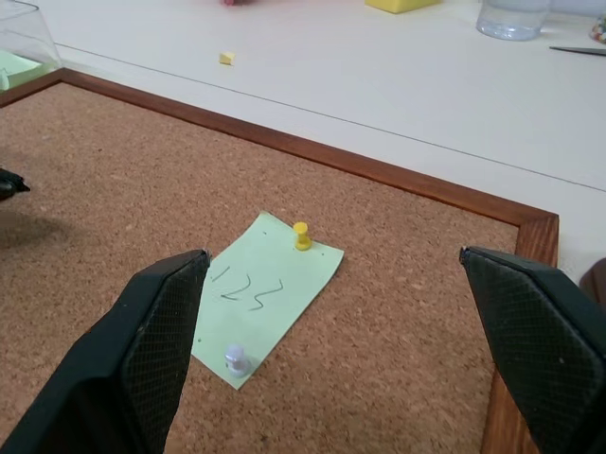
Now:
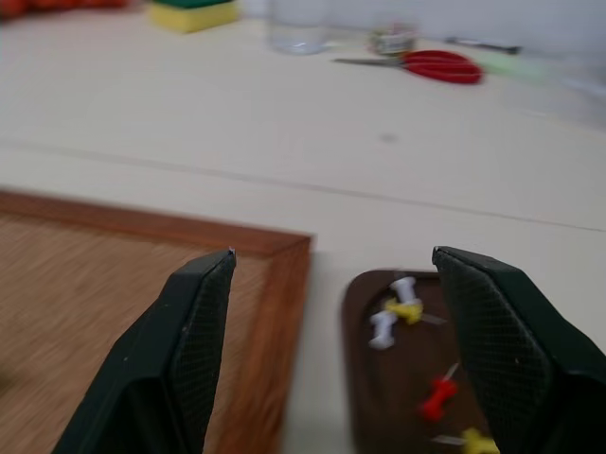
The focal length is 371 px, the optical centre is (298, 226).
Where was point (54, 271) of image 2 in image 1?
[344, 204]
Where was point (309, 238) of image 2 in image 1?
[556, 216]
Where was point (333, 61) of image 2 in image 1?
[550, 48]
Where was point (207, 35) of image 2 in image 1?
[415, 17]
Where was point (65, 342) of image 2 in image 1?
[366, 256]
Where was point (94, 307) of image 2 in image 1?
[380, 236]
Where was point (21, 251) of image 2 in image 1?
[317, 185]
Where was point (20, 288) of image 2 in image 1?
[324, 212]
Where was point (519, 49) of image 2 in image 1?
out of view
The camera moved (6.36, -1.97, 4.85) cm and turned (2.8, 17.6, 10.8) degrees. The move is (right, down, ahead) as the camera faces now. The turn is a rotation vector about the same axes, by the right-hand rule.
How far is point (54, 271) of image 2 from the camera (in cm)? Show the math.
Match in image 1: (344, 204)
Lens distortion: small
Corrected for the turn = (344, 204) rotated by (-2.8, -17.6, -10.8) degrees = (226, 225)
Disparity in x = 226 - 54 = 172 px
Pixels from centre = 226 - 298 = -72 px
Depth = (focal length * move right - pixels from centre * move ahead) / disparity = (371 * 6.36 - (-72) * 4.85) / 172 = (2359.56 - (-349.2)) / 172 = 2708.76 / 172 = 15.7 cm
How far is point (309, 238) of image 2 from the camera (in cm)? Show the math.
Match in image 1: (556, 216)
Lens distortion: small
Corrected for the turn = (556, 216) rotated by (-2.8, -17.6, -10.8) degrees = (409, 203)
Disparity in x = 409 - 309 = 100 px
Pixels from centre = 409 - 298 = 111 px
Depth = (focal length * move right - pixels from centre * move ahead) / disparity = (371 * 6.36 - 111 * 4.85) / 100 = (2359.56 - 538.35) / 100 = 1821.21 / 100 = 18.2 cm
